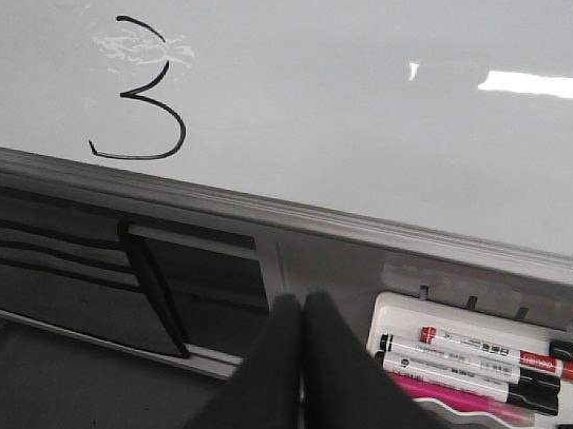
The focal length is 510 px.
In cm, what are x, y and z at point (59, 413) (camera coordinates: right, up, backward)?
(-48.8, -42.9, -116.6)

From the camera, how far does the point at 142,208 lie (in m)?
0.411

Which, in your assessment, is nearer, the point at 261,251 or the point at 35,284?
the point at 261,251

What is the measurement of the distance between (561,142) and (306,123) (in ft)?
0.504

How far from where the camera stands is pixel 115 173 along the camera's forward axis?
0.393 metres

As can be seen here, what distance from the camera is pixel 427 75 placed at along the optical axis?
12.04 inches

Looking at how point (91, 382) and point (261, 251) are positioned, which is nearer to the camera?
point (261, 251)

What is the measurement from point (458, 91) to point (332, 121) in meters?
0.079

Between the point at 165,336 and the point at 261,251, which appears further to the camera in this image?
the point at 165,336

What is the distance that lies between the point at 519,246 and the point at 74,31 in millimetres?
337

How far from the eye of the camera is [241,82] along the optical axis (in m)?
0.344

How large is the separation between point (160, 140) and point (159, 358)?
474 mm

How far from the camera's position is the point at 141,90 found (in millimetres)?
368

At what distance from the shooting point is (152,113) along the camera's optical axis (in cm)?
37.1

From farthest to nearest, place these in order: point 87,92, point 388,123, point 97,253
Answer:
point 97,253, point 87,92, point 388,123

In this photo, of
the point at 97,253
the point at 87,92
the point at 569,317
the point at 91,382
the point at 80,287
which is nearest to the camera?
the point at 87,92

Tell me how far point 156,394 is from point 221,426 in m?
1.192

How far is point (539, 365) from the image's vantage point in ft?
1.392

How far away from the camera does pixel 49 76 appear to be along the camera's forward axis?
0.388 meters

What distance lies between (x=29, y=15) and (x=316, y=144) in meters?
0.233

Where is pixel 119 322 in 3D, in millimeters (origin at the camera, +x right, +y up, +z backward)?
(-214, -138, -686)

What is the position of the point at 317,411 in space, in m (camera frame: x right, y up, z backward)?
(0.005, -0.031, -0.083)

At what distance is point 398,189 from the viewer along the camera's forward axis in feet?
1.086
